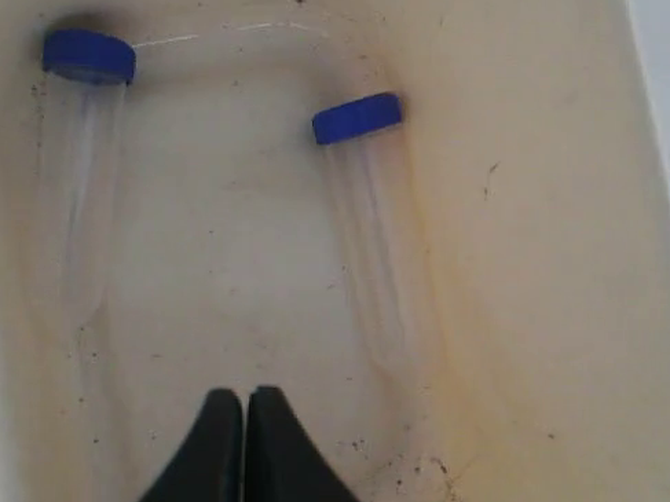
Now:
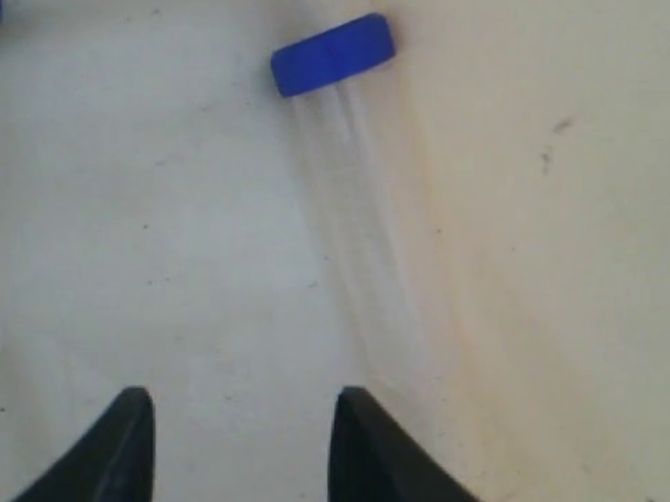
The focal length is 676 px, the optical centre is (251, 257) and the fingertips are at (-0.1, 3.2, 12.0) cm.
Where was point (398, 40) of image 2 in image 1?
[405, 112]
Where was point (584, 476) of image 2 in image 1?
[512, 426]
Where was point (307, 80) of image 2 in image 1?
[336, 135]
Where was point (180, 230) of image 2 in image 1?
[236, 237]
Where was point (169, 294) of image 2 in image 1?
[221, 284]
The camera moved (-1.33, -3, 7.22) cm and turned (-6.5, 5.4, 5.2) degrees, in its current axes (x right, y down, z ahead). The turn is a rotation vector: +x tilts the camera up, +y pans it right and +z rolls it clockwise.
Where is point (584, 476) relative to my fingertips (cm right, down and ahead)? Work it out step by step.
In image 1: (512, 426)
Lens distortion: small
With the camera's turn undone = (512, 426) rotated by (6.5, -5.4, -5.2) degrees = (447, 322)
Disparity in y = 322 - 476 = -154 px
Pixels from centre = 322 - 257 = 65 px
Depth = (focal length * move down - pixels from centre * move ahead) / disparity = (676 * (-3) - 65 * 7.22) / (-154) = (-2028 - 469.3) / (-154) = -2497.3 / (-154) = 16.2 cm
Right of the camera = (x - centre x) * depth / focal length = (584 - 251) * 16.2 / 676 = 8.0 cm
Down from the camera = (y - centre y) * depth / focal length = (476 - 257) * 16.2 / 676 = 5.2 cm
From the fingertips = (right, down, depth) - fingertips = (8.0, 5.2, 16.2) - (-0.1, 3.2, 12.0) = (8.1, 2.0, 4.2) cm
Would the fingertips close on that exact spot? no
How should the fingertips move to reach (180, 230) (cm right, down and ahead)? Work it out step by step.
In image 1: (236, 237)
Lens distortion: small
With the camera's turn undone = (236, 237) rotated by (6.5, -5.4, -5.2) degrees = (166, 164)
Disparity in y = 164 - 230 = -66 px
Pixels from centre = 164 - 257 = -93 px
Depth = (focal length * move down - pixels from centre * move ahead) / disparity = (676 * (-3) - (-93) * 7.22) / (-66) = (-2028 - (-671.46)) / (-66) = -1356.54 / (-66) = 20.6 cm
Right of the camera = (x - centre x) * depth / focal length = (180 - 251) * 20.6 / 676 = -2.2 cm
Down from the camera = (y - centre y) * depth / focal length = (230 - 257) * 20.6 / 676 = -0.8 cm
From the fingertips = (right, down, depth) - fingertips = (-2.2, -0.8, 20.6) - (-0.1, 3.2, 12.0) = (-2.1, -4.0, 8.6) cm
Would the fingertips close on that exact spot? no
